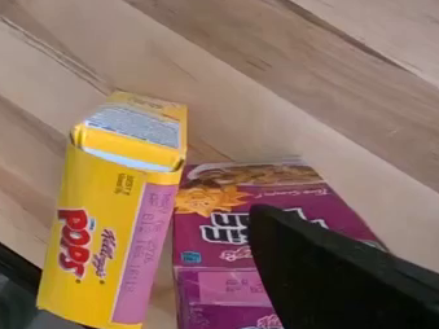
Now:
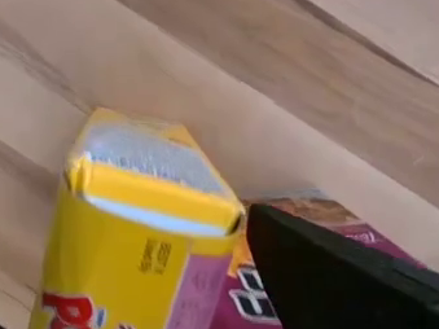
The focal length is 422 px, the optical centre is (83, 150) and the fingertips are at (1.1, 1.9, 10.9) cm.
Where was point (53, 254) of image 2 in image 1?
[64, 184]
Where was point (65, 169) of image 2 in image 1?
[70, 131]
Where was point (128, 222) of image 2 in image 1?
[107, 163]
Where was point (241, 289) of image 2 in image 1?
[209, 225]
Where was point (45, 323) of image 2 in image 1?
[59, 229]
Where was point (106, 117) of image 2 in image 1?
[119, 97]
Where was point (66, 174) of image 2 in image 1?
[71, 134]
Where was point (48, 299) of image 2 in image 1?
[61, 214]
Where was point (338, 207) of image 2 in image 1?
[310, 171]
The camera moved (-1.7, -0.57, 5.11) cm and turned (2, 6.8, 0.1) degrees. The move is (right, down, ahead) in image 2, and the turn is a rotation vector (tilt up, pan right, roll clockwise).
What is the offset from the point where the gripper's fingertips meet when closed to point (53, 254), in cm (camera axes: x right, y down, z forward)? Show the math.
In image 1: (64, 184)
Lens distortion: small
With the camera's turn undone = (64, 184) rotated by (-2, -6.8, -0.1) degrees = (13, 199)
Disparity in y = 199 - 254 = -55 px
Pixels from centre = 199 - 150 = 49 px
Depth = (focal length × move down - pixels from centre × move ahead) / disparity = (422 × (-0.57) - 49 × 5.11) / (-55) = (-240.54 - 250.39) / (-55) = -490.93 / (-55) = 8.9 cm
Right of the camera = (x - centre x) × depth / focal length = (53 - 83) × 8.9 / 422 = -0.6 cm
Down from the camera = (y - centre y) × depth / focal length = (254 - 150) × 8.9 / 422 = 2.2 cm
Offset = (right, down, depth) - fingertips = (-0.6, 2.2, 8.9) - (1.1, 1.9, 10.9) = (-1.7, 0.3, -2.0) cm
Between the fingers? yes
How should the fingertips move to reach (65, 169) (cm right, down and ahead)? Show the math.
In image 1: (70, 131)
Lens distortion: small
With the camera's turn undone = (70, 131) rotated by (-2, -6.8, -0.1) degrees = (19, 146)
Disparity in x = 19 - 65 = -46 px
Pixels from centre = 19 - 83 = -64 px
Depth = (focal length × move right - pixels from centre × move ahead) / disparity = (422 × (-1.7) - (-64) × 5.11) / (-46) = (-717.4 - (-327.04)) / (-46) = -390.36 / (-46) = 8.5 cm
Right of the camera = (x - centre x) × depth / focal length = (65 - 83) × 8.5 / 422 = -0.4 cm
Down from the camera = (y - centre y) × depth / focal length = (169 - 150) × 8.5 / 422 = 0.4 cm
Offset = (right, down, depth) - fingertips = (-0.4, 0.4, 8.5) - (1.1, 1.9, 10.9) = (-1.5, -1.5, -2.4) cm
Between the fingers? no
